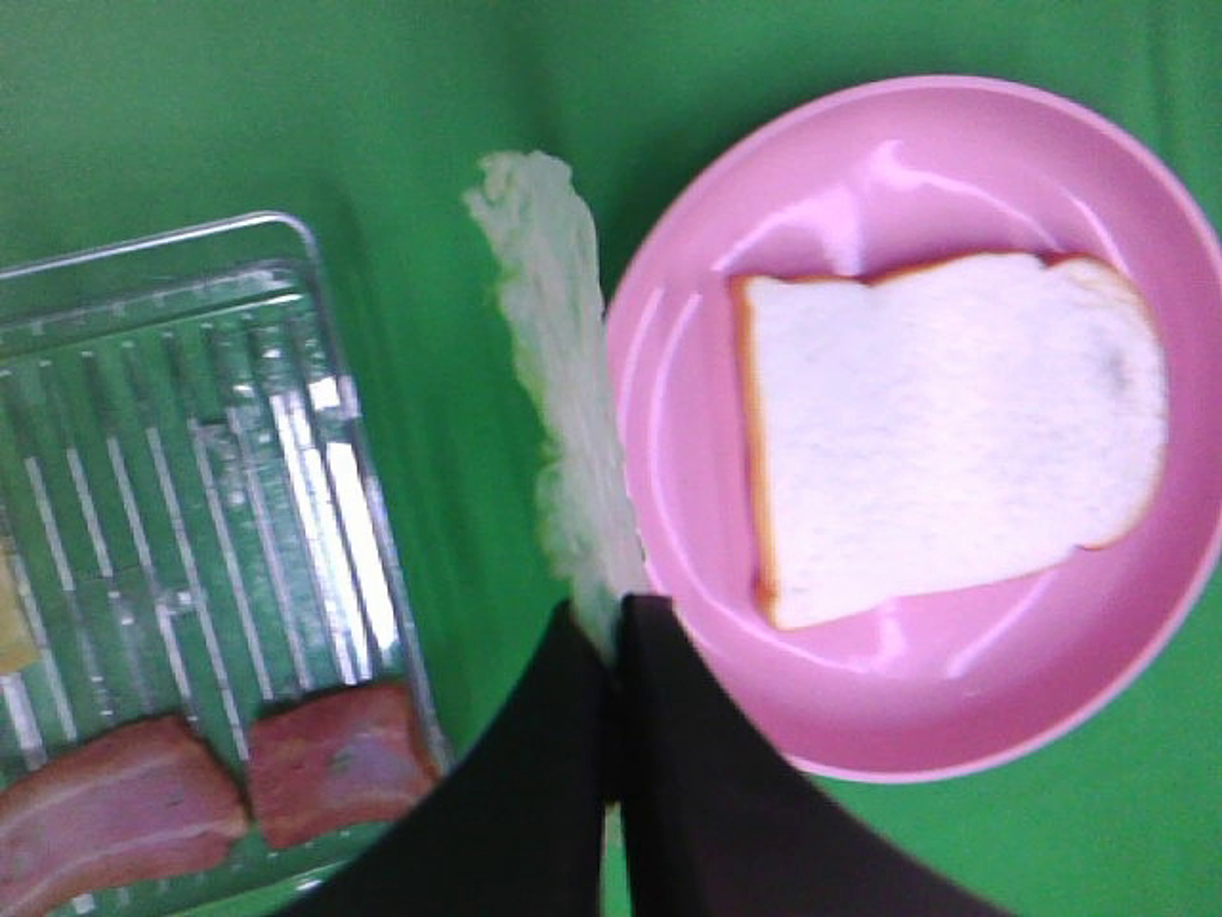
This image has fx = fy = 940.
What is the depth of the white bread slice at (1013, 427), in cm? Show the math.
Actual size ~ 13.2 cm
Opposite edges: (749, 454), (1165, 413)
Size in pixels = sqrt((1165 - 749)**2 + (454 - 413)**2) = 418 px
Distance = focal length * actual size / size in pixels = 940 * 13.2 / 418 = 29.7 cm
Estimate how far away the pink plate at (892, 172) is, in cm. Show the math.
Actual size ~ 20.6 cm
Opposite edges: (915, 79), (915, 780)
Size in pixels = 780 - 79 = 701 px
Distance = focal length * actual size / size in pixels = 940 * 20.6 / 701 = 27.6 cm
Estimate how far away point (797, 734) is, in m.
0.289
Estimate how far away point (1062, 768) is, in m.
0.336
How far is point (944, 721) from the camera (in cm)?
30.2
